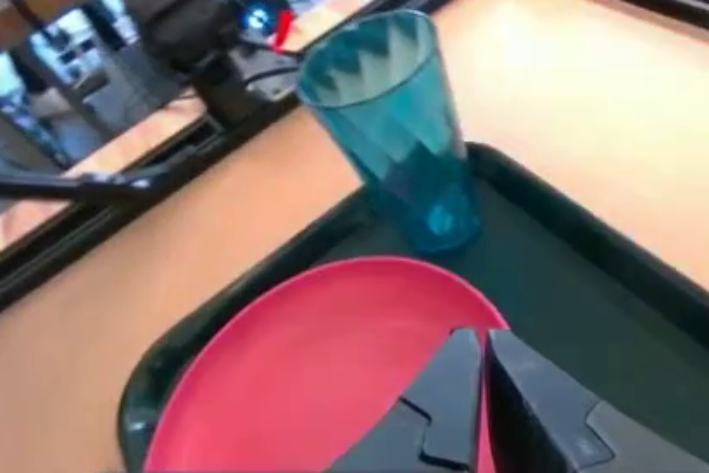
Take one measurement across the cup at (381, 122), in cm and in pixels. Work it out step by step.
Physical size ~ 15.9 cm
Edge pixels: (356, 21), (413, 247)
Size in pixels = sqrt((413 - 356)**2 + (247 - 21)**2) = 233 px
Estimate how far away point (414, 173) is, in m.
0.36
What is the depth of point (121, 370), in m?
0.47
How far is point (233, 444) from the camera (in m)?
0.37
